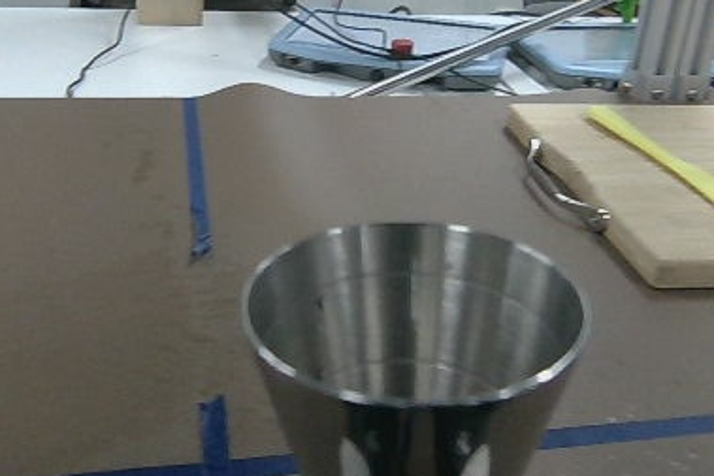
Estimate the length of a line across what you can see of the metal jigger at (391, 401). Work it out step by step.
Actual span ≈ 5.8 cm
Endpoints: (272, 401), (554, 401)
Span in pixels = 554 - 272 = 282 px
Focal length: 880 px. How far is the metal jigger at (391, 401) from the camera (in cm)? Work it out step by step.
Distance from the camera = focal length × actual span / span in pixels = 880 × 5.8 / 282 = 18.1 cm
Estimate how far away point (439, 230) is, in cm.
21.7
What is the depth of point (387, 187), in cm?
54.6
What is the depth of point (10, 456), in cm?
31.4
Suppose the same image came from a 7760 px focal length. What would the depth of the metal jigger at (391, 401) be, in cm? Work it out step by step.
Distance from the camera = focal length × actual span / span in pixels = 7760 × 5.8 / 282 = 159.6 cm
